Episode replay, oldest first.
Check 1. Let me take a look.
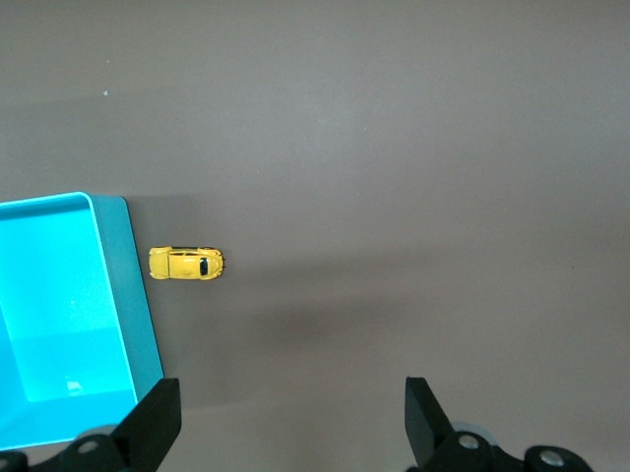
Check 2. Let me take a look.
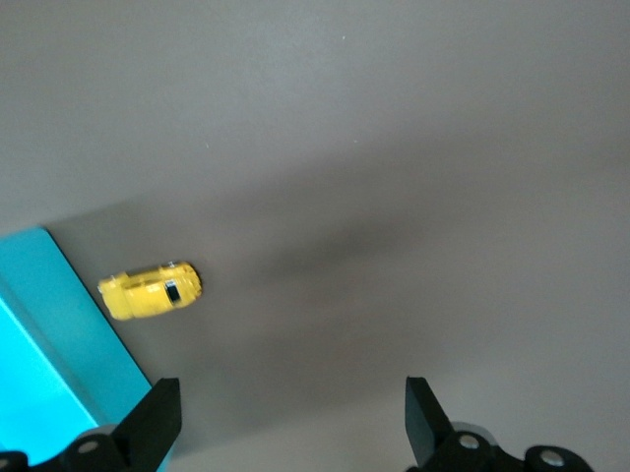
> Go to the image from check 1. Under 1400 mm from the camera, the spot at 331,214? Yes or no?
yes
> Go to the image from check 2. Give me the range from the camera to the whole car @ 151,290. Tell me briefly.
393 mm, roughly.
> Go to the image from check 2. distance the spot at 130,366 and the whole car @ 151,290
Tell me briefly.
Best guess: 120 mm.
